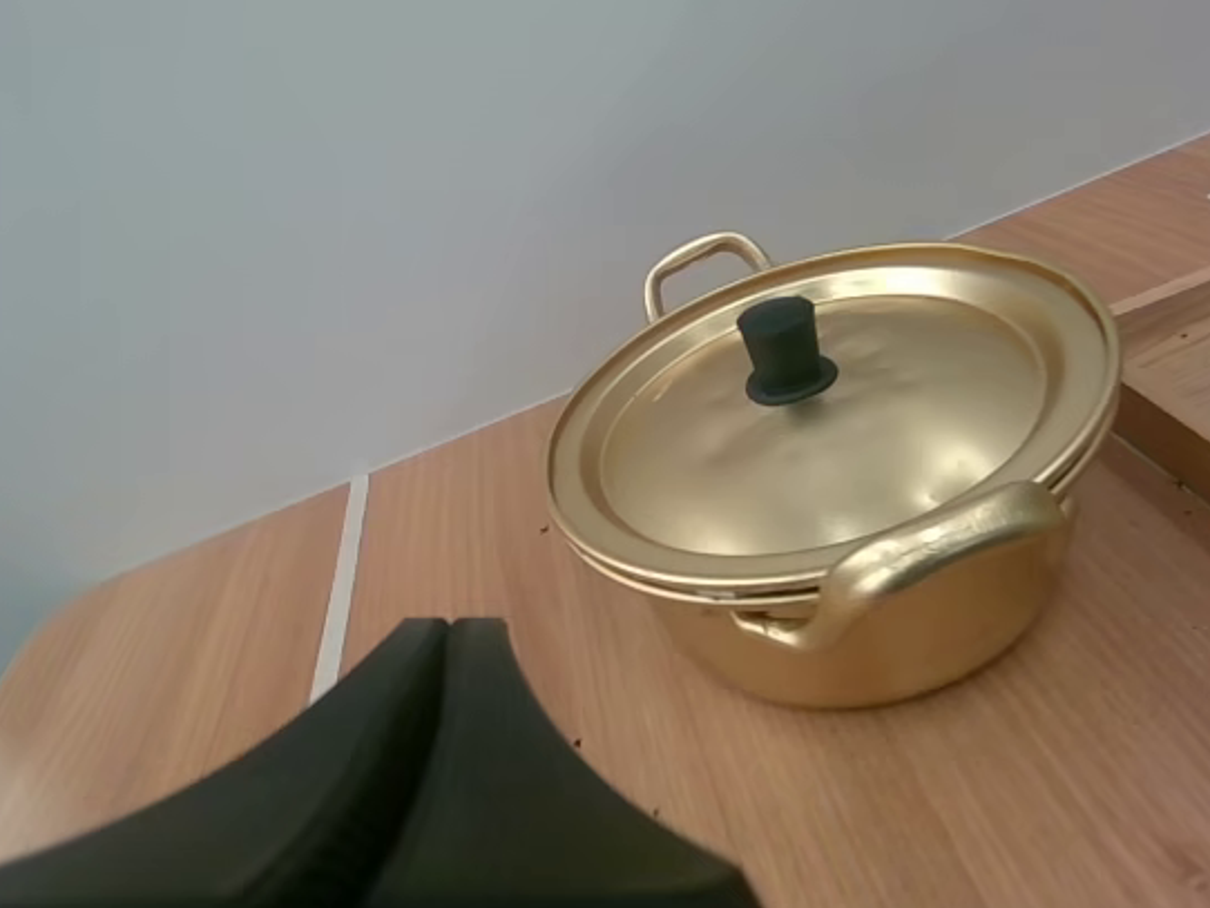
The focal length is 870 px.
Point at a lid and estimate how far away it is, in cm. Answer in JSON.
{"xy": [844, 393], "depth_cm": 24.6}
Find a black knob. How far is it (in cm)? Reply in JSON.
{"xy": [780, 326], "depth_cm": 24.6}
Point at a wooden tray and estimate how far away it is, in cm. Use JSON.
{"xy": [1182, 404], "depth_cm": 26.5}
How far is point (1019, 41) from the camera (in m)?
0.41
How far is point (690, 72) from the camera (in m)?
0.40
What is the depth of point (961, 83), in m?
0.42
